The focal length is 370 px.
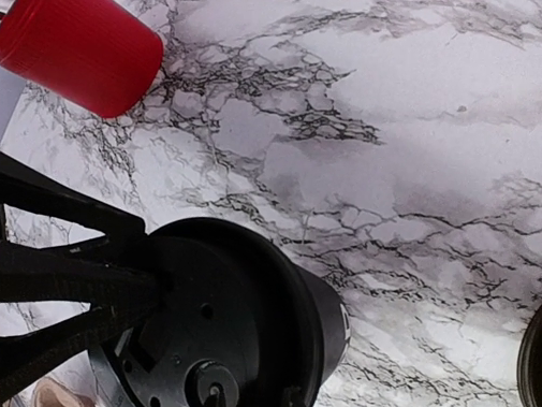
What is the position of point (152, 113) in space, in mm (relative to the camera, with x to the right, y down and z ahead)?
(-105, -82, 315)

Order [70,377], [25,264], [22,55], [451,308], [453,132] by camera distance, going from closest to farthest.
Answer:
[25,264] → [451,308] → [453,132] → [22,55] → [70,377]

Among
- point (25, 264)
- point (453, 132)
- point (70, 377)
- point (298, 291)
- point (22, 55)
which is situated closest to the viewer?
point (25, 264)

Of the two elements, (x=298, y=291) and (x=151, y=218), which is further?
(x=151, y=218)

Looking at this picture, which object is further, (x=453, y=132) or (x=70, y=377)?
(x=70, y=377)

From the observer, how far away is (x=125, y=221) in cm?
13.0

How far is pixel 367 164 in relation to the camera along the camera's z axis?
0.220 m

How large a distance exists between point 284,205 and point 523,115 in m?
0.162

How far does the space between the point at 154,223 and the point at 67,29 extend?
0.174m

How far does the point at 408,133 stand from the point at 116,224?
17.1 cm

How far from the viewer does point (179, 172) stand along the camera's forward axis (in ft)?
0.929

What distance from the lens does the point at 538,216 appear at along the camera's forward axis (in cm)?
16.9

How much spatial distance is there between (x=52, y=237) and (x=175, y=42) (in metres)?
0.239

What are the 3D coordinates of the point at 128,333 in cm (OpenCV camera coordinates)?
(-4.9, 4.4, 11.5)

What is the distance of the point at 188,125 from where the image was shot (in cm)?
29.2

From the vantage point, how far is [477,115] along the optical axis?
197 millimetres

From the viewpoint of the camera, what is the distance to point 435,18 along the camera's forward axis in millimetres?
222

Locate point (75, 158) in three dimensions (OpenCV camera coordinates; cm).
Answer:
(-20.8, -5.0, 35.7)

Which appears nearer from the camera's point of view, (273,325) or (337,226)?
(273,325)

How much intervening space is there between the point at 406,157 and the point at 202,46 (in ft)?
0.675

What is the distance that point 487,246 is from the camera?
0.585 ft

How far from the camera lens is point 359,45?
0.242m

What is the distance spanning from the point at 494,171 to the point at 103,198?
0.312 metres
